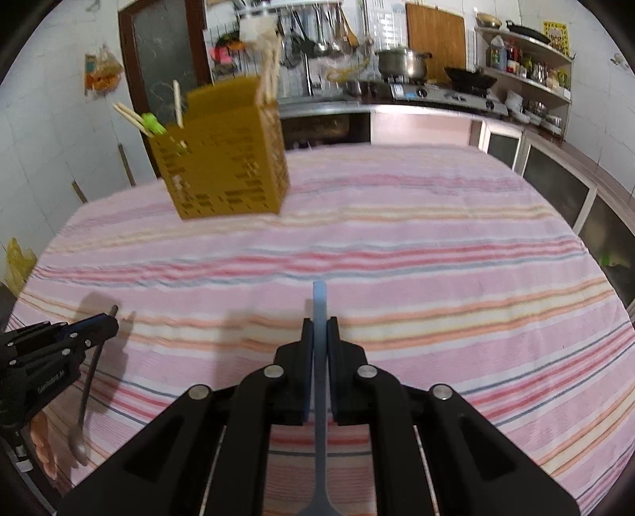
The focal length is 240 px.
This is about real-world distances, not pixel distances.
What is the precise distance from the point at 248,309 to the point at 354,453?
13.0 cm

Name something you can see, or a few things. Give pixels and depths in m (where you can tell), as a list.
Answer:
- dark door (166, 52)
- pink striped cloth (396, 258): 0.207 m
- spoon (81, 417)

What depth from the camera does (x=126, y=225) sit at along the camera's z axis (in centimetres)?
31.4

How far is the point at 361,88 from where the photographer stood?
1125mm

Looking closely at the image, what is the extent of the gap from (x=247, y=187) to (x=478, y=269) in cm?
25.6

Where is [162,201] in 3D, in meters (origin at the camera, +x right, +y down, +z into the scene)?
(-0.268, -0.102, 0.350)

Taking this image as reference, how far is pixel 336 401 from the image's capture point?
2.61 inches

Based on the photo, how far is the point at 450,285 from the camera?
17.9 centimetres

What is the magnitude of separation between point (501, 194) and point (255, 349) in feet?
1.182

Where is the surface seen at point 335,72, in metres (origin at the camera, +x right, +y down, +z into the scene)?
(0.099, -1.088, 1.109)

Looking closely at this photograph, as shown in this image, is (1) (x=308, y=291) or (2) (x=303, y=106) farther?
(2) (x=303, y=106)

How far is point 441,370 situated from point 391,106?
101.1 cm

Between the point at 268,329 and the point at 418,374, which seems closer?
the point at 418,374

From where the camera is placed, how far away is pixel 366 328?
16.4 cm

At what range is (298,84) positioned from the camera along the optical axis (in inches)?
45.22

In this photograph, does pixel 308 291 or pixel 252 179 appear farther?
pixel 252 179

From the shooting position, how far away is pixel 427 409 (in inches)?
2.37

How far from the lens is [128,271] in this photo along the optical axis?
9.18 inches
